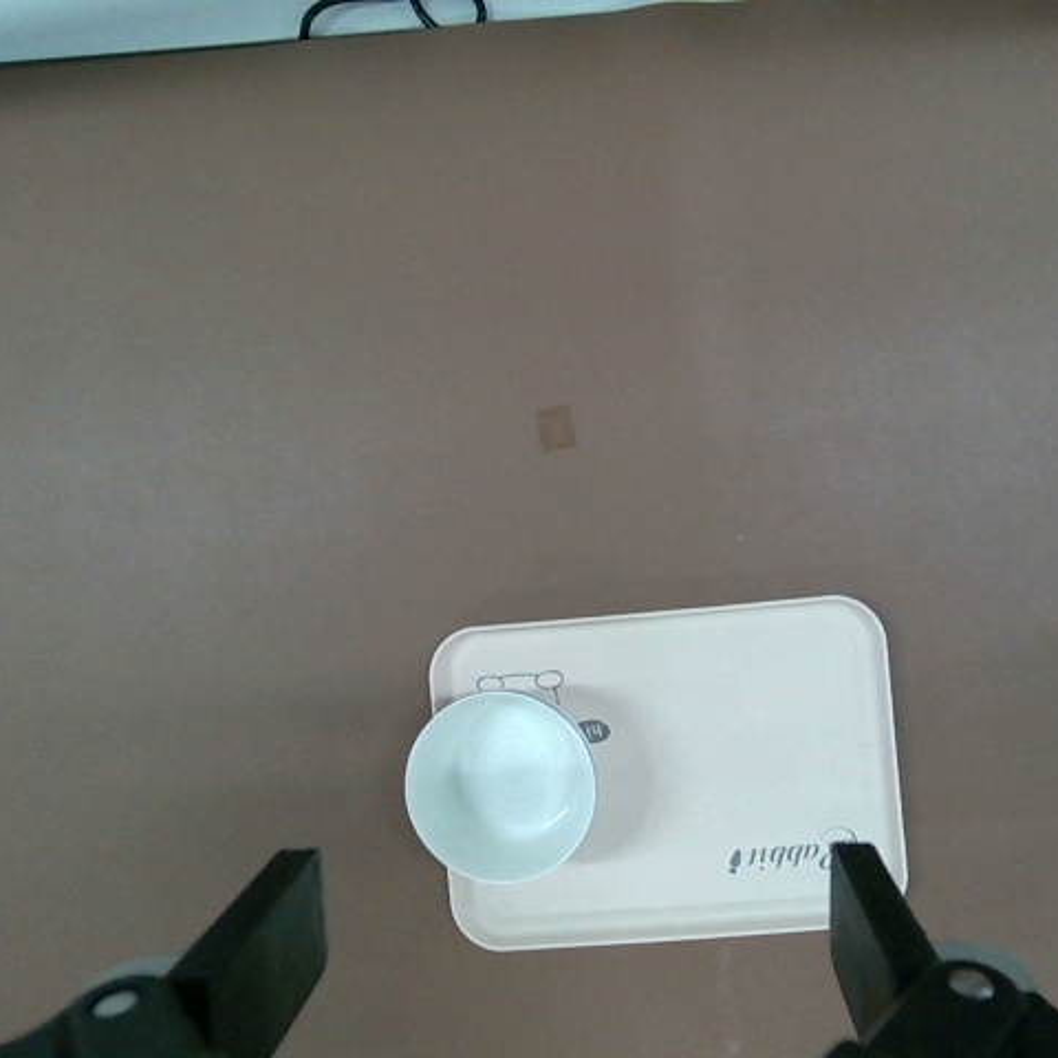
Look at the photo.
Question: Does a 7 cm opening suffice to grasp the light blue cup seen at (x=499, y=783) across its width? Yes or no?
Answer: no

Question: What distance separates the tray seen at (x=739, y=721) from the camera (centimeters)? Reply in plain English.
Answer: The camera is 57.3 cm from the tray seen at (x=739, y=721).

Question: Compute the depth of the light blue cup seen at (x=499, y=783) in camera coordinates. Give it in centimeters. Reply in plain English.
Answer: The light blue cup seen at (x=499, y=783) sits about 56.8 cm away.

